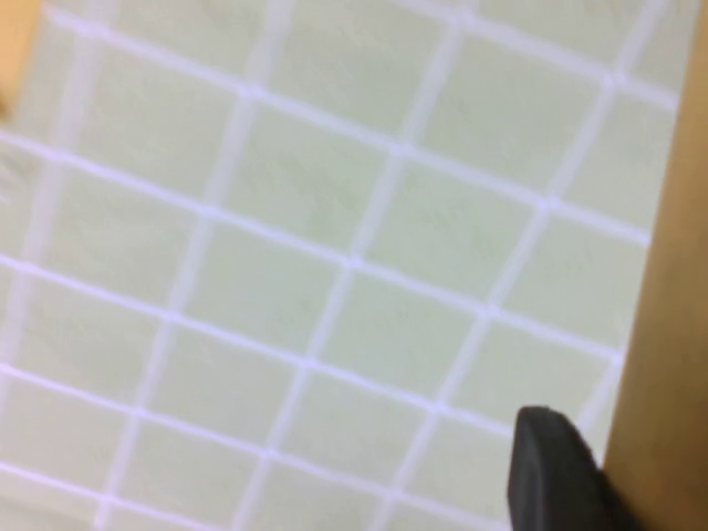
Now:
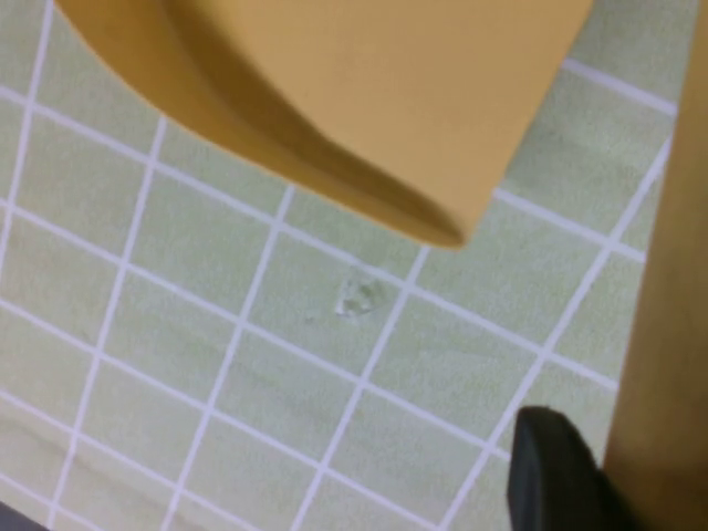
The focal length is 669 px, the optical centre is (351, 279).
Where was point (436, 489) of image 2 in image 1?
[122, 371]
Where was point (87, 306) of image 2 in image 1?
out of view
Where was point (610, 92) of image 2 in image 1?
out of view
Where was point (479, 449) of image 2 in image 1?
[157, 320]
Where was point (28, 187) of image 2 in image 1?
out of view
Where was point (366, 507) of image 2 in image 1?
[53, 404]
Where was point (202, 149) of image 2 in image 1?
out of view
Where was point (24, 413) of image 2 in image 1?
out of view
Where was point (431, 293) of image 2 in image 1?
[70, 152]
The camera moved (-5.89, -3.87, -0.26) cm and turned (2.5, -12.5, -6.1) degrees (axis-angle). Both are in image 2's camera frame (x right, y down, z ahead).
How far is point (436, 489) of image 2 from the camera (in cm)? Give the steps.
In image 1: (122, 371)
Lens distortion: small
With the camera's turn undone = (122, 371) rotated by (-2.5, 12.5, 6.1) degrees = (265, 379)
Disparity in x = 265 - 436 = -171 px
Pixels from centre = 265 - 351 = -86 px
Depth = (focal length × move right - pixels from centre × move ahead) / disparity = (669 × (-5.89) - (-86) × (-0.26)) / (-171) = (-3940.41 - 22.36) / (-171) = -3962.77 / (-171) = 23.2 cm
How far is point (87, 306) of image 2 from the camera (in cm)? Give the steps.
In image 1: out of view, so can't triangulate
Depth ≈ 25.1 cm
